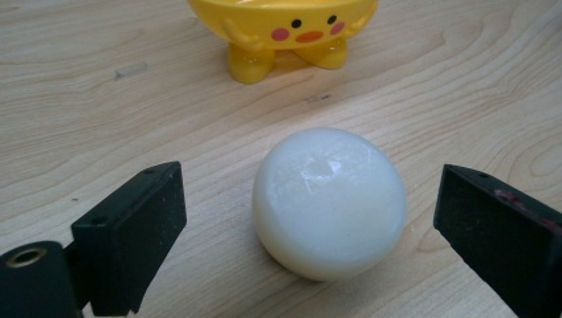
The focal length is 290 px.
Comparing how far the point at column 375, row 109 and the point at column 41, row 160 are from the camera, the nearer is the point at column 41, row 160.
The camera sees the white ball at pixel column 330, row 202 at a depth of 11 centimetres.
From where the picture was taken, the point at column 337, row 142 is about 13 centimetres away.
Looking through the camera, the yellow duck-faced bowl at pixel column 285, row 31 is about 16 centimetres away.
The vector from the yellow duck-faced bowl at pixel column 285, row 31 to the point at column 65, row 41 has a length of 16 centimetres.
